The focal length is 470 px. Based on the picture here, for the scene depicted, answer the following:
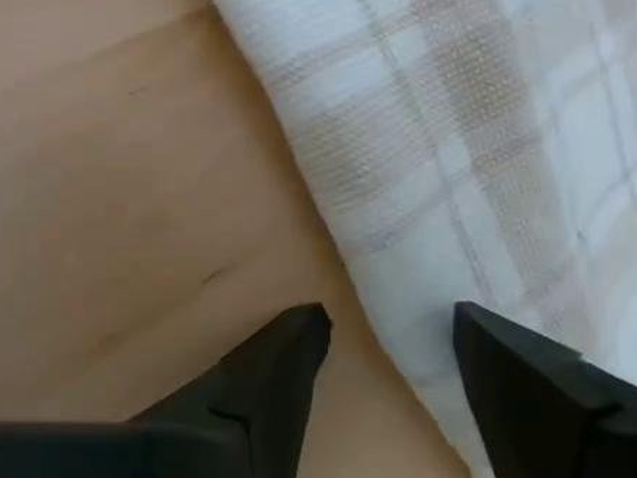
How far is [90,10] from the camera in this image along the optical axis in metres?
0.071

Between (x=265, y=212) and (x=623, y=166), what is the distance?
116 mm

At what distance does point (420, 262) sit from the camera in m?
0.102

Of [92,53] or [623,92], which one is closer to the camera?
[92,53]

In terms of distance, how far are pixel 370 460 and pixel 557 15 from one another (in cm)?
11.9

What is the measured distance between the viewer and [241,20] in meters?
0.081

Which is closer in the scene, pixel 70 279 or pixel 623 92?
pixel 70 279

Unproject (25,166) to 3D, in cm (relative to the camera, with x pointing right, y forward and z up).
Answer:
(-4.3, 6.9, 1.0)

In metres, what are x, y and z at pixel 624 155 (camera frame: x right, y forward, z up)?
(0.093, 0.137, 0.026)

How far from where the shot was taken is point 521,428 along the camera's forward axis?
0.238 ft

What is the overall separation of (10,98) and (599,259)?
0.145 meters

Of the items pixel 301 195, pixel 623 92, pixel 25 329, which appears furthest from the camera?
pixel 623 92

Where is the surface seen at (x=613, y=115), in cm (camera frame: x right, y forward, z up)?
(8.7, 13.2, 3.6)

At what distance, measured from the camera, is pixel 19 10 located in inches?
2.65

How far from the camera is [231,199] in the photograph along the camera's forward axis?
8.3 cm

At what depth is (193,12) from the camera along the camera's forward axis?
0.080m

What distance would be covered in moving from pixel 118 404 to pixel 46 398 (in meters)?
0.011

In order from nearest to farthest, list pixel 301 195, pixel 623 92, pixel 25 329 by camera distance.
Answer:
pixel 25 329 → pixel 301 195 → pixel 623 92

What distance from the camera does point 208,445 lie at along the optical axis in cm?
4.6

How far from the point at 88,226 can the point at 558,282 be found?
11.4cm

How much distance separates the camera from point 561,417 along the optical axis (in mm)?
61

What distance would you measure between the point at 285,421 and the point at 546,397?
0.041 meters

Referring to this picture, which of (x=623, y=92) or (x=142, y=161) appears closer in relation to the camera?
(x=142, y=161)
